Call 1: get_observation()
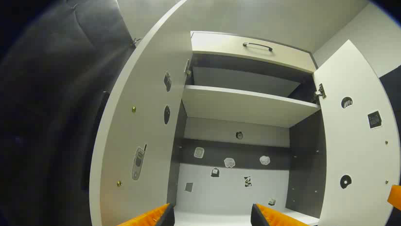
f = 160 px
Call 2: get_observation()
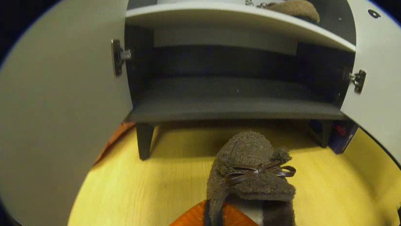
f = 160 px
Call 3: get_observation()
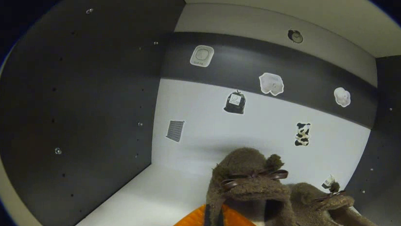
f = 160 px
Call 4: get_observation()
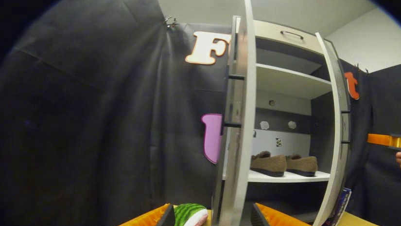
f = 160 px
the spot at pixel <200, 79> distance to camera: 86.2 centimeters
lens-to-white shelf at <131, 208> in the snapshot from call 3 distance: 16.5 centimeters
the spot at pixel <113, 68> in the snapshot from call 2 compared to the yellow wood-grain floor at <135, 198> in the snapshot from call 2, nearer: the spot at pixel <113, 68> in the snapshot from call 2
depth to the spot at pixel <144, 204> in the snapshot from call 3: 18.4 centimeters
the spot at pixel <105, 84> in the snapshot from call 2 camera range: 15.4 centimeters
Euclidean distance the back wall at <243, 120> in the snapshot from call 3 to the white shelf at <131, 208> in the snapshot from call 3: 24.0 centimeters
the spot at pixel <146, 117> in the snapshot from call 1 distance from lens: 21.5 centimeters
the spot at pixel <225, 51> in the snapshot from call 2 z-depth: 45.0 centimeters
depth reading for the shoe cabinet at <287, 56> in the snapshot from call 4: 63.6 centimeters
